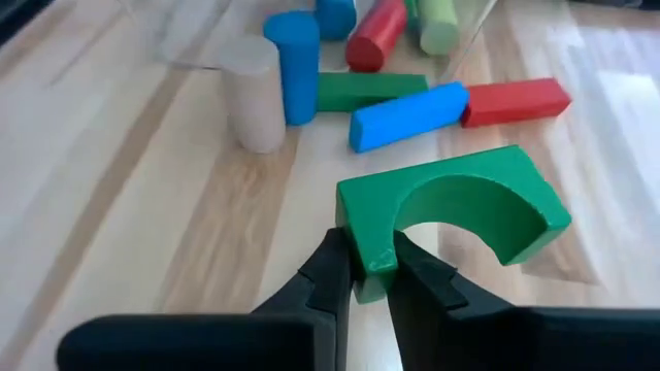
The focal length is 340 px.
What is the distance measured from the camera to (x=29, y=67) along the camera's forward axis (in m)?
0.234

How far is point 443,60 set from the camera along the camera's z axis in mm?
261

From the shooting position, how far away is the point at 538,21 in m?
0.302

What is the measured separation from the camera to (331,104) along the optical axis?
0.721 ft

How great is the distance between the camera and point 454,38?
24.4cm

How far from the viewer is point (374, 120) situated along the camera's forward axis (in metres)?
0.193

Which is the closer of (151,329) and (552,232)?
(151,329)

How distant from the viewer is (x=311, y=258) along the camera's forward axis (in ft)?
0.275

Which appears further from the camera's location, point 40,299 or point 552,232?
point 40,299

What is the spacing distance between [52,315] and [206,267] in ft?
0.224

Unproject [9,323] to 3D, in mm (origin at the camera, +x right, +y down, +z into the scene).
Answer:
(-144, 60, 147)

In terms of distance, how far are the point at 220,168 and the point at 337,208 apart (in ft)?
0.389

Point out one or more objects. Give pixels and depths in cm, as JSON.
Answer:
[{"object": "blue bar", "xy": [407, 115], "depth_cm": 19.8}, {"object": "green arch block", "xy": [454, 210], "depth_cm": 11.0}, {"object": "red bar", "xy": [516, 102], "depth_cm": 22.0}, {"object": "tan cylinder", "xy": [253, 95], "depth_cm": 16.8}, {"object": "blue cylinder", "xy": [294, 62], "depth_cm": 17.7}]

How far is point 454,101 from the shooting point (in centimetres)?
20.7

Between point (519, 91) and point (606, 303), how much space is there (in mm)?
137

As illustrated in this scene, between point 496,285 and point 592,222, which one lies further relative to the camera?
point 592,222

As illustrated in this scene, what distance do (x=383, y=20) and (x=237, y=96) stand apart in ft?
0.402

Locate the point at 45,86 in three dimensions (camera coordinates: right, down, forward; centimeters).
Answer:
(-19.7, -6.9, 22.5)
